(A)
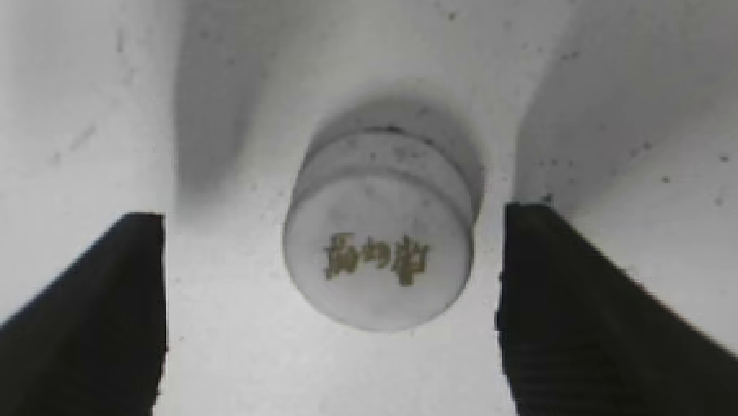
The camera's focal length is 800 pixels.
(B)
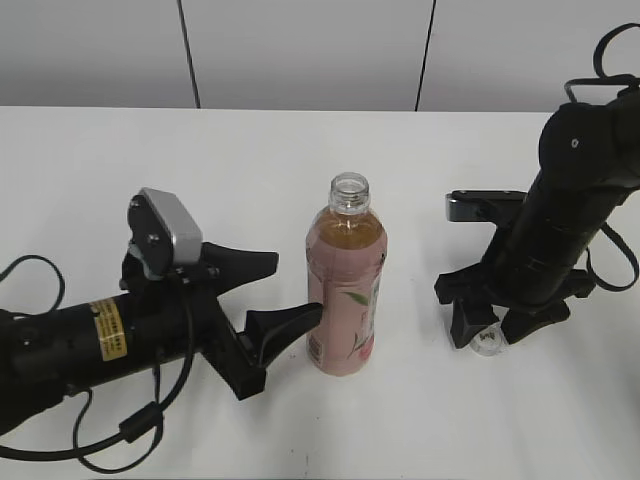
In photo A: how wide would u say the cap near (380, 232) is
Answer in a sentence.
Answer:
The true width of the cap near (380, 232) is 27mm.
